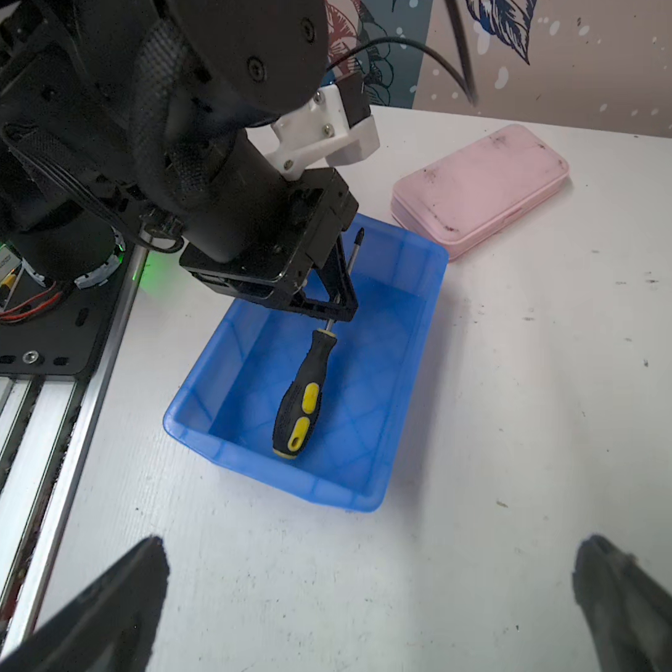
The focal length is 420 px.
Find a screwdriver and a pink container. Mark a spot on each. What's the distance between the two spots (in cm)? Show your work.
Screwdriver: pixel (299, 406), depth ≈ 28.3 cm
Pink container: pixel (460, 198), depth ≈ 40.6 cm
Offset in the image plane ≈ 21.5 cm
Depth offset = 40.6 − 28.3 = 12.3 cm
Straight-line distance = √(offset in the image plane² + depth offset²) = √(21.5² + 12.3²) = 24.8 cm
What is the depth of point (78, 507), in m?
0.263
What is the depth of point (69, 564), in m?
0.248
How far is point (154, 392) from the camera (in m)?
0.305
